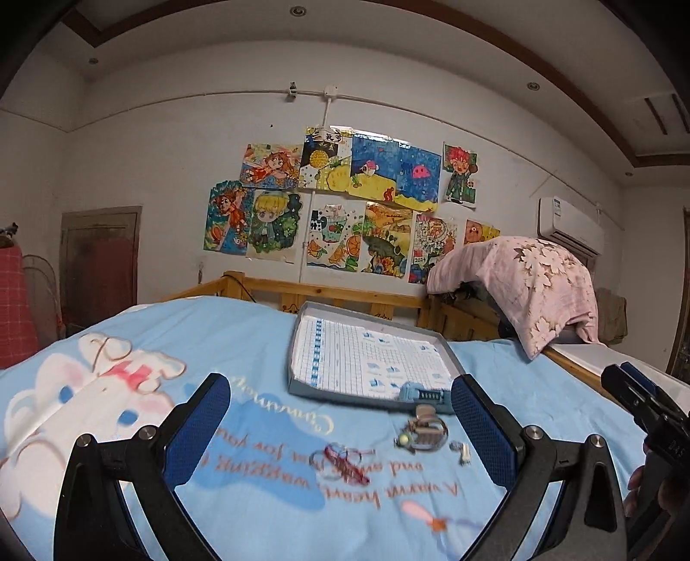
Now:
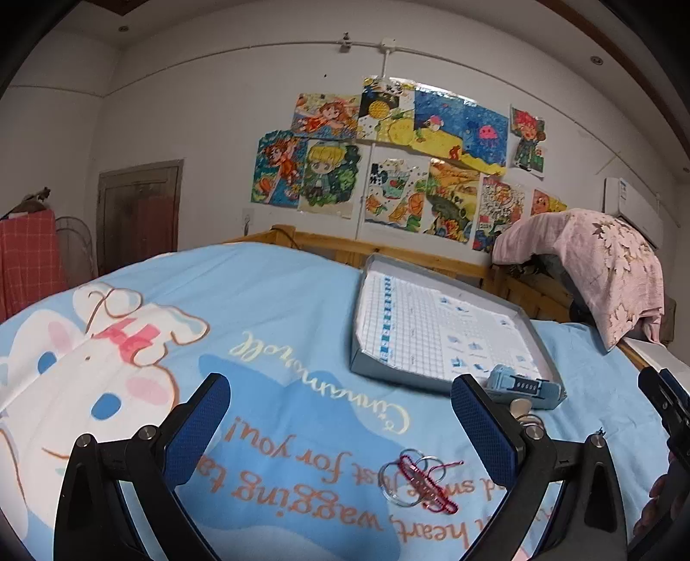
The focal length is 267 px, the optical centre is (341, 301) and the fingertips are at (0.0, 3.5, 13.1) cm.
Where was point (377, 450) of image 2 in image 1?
[309, 443]
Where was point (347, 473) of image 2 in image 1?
[287, 455]
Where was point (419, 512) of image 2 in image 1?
[341, 483]
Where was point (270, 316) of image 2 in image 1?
[227, 356]
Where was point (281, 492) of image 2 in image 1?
[244, 465]
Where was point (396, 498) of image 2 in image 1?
[323, 473]
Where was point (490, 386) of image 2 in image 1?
[401, 398]
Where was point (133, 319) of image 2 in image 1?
[130, 361]
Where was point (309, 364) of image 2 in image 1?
[258, 389]
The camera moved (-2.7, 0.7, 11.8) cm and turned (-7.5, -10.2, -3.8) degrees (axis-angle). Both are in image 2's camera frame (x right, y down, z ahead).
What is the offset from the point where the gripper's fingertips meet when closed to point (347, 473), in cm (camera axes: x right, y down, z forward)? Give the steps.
Match in image 1: (287, 455)
Lens distortion: noticeable, but triangulation still works here
Without the rotation = (287, 455) rotated by (7.5, 10.2, 3.8) degrees = (329, 407)
Shift in y = 407 − 473 = -66 px
Pixels from centre = 407 − 301 = 106 px
Depth = (focal length × move down − pixels from centre × move ahead) ÷ shift = (267 × 0.7 − 106 × 11.8) ÷ (-66) = (186.9 − 1250.8) ÷ (-66) = -1063.9 ÷ (-66) = 16.1 cm
Right of the camera ≈ 0.5 cm
Down from the camera ≈ 12.2 cm
Offset = (right, down, depth) − fingertips = (0.5, 12.2, 16.1) − (0.0, 3.5, 13.1) = (0.5, 8.7, 3.0) cm
If I closed now, would that point be between the fingertips? no
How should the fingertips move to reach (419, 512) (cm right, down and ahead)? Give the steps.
Match in image 1: (341, 483)
Lens distortion: too large to triangulate
Depth by eye ≈ 14.9 cm
Right of the camera ≈ 5.9 cm
Down from the camera ≈ 16.0 cm
Offset = (right, down, depth) − fingertips = (5.9, 16.0, 14.9) − (0.0, 3.5, 13.1) = (5.9, 12.5, 1.8) cm
If I closed now, would that point be between the fingertips? no
